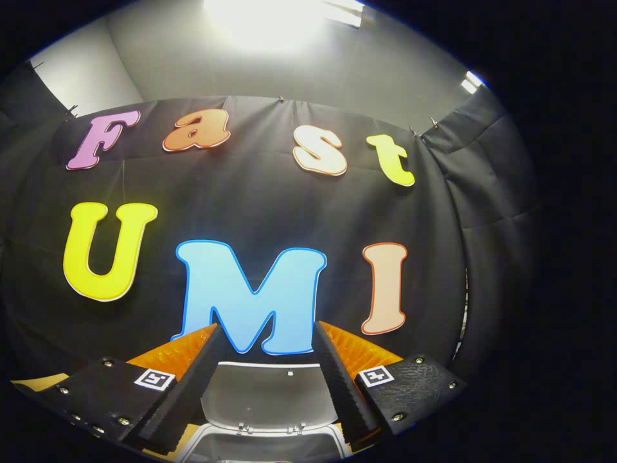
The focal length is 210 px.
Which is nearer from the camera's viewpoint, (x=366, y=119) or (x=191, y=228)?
(x=191, y=228)

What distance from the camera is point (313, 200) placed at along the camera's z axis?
49.6 centimetres

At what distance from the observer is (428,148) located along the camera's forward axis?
698 mm

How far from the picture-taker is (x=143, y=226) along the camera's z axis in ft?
1.113

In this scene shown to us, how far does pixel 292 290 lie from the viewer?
408 mm

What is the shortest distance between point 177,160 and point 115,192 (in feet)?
0.639

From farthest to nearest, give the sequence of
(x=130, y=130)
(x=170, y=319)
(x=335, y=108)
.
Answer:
(x=335, y=108)
(x=130, y=130)
(x=170, y=319)

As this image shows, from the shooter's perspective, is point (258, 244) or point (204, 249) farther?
point (258, 244)

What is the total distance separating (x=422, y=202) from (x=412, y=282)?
30.0 cm

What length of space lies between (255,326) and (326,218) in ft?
1.037

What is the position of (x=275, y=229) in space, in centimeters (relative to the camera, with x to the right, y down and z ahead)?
(-7.2, -0.6, 44.2)

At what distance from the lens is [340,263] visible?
469 millimetres

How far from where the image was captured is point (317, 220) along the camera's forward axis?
0.483m

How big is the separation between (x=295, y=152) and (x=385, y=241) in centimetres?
36.5

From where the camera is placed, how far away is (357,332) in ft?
1.440

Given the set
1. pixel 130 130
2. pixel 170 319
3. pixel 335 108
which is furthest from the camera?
pixel 335 108

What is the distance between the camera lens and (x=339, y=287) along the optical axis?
1.482 feet

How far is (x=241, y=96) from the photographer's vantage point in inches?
21.96

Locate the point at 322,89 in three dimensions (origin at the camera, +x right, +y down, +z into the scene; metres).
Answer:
(0.095, -0.660, 0.649)

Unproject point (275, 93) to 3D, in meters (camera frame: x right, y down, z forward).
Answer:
(-0.096, -0.626, 0.635)

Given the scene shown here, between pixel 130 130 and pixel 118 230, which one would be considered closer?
pixel 118 230

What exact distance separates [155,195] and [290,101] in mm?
585

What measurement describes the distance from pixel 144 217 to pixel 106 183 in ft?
0.607
